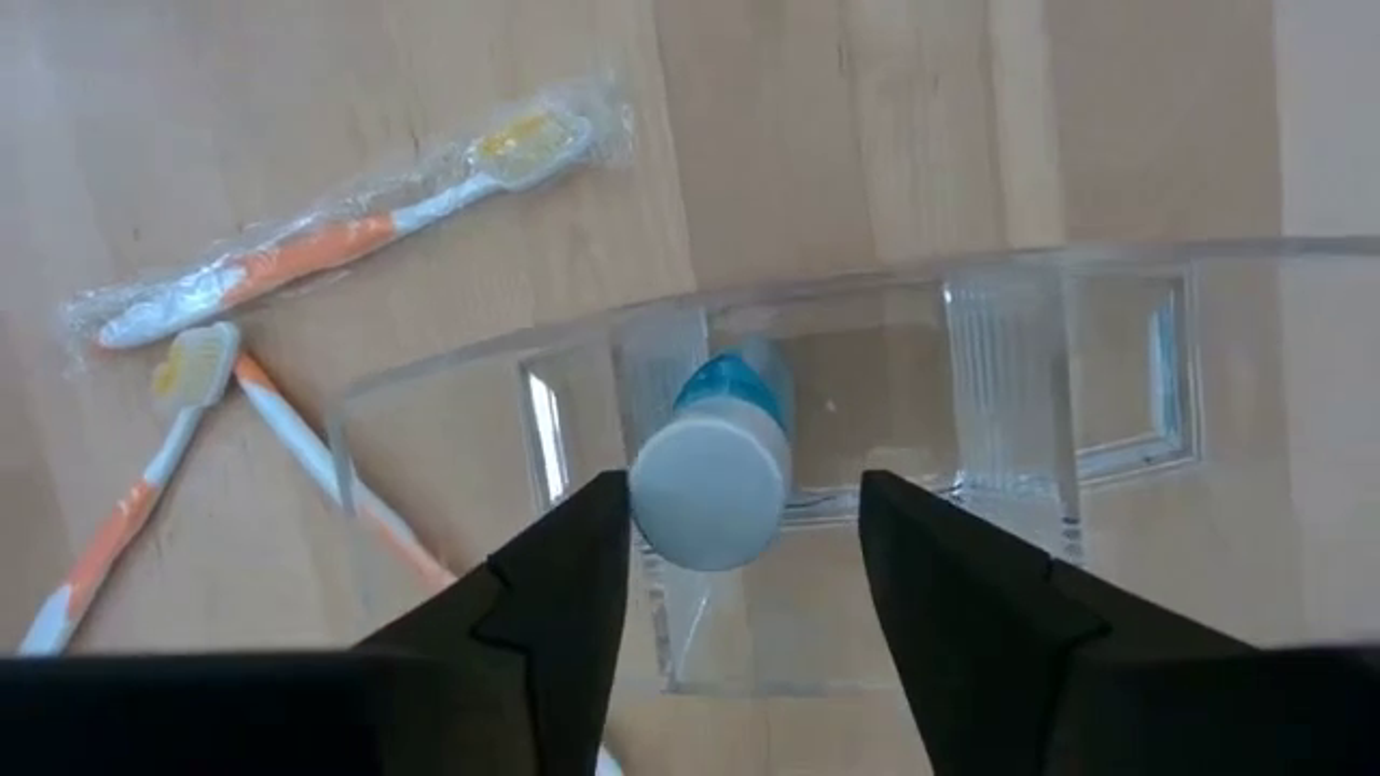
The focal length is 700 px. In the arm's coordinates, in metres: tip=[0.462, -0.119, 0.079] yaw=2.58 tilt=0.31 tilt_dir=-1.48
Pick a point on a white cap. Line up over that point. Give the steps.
White cap: pixel (712, 466)
Where the gripper would land: (754, 501)
Gap right in the image ≈ -0.005 m
Gap up in the image ≈ 0.008 m
Image right, in the arm's axes = (cos(yaw), sin(yaw)) = (cos(2.58), sin(2.58)) = (-0.846, 0.533)
Image up, in the arm's axes = (-sin(yaw), cos(yaw)) = (-0.533, -0.846)
Move = gap right · image right + gap up · image up = -0.005 · (-0.846, 0.533) + 0.008 · (-0.533, -0.846) = (0.000, -0.009) m
Goal = tip + move = (0.462, -0.119) + (0.000, -0.009) = (0.462, -0.128) m
Distance to move = √(0.000² + (-0.009)²) = 0.009 m
Already lined up (within 0.02 m)? 0.009 < 0.02, so yes
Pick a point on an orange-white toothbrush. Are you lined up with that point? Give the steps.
Orange-white toothbrush: pixel (529, 149)
Where the gripper would land: (754, 501)
Gap right in the image ≈ -0.069 m
Gap up in the image ≈ 0.072 m
Image right, in the arm's axes = (cos(yaw), sin(yaw)) = (cos(2.58), sin(2.58)) = (-0.846, 0.533)
Image up, in the arm's axes = (-sin(yaw), cos(yaw)) = (-0.533, -0.846)
Move = gap right · image right + gap up · image up = -0.069 · (-0.846, 0.533) + 0.072 · (-0.533, -0.846) = (0.020, -0.098) m
Goal = tip + move = (0.462, -0.119) + (0.020, -0.098) = (0.482, -0.217) m
Distance to move = √(0.020² + (-0.098)²) = 0.100 m
Lined up (within 0.02 m)? 0.100 ≥ 0.02, so no
